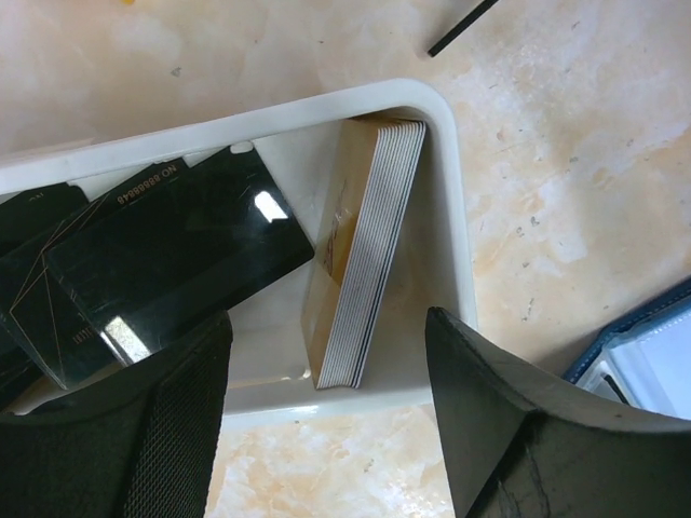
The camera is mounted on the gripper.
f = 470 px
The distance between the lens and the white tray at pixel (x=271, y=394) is 0.157 m.
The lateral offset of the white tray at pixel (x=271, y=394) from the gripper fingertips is 0.020 m to the left.
